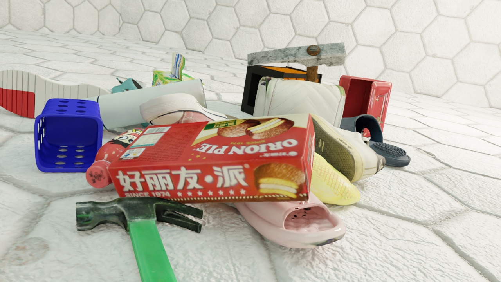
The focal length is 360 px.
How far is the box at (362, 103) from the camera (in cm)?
102.3
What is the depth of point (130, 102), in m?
0.650
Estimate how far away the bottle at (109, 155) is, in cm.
50.5
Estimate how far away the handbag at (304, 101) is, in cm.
85.6
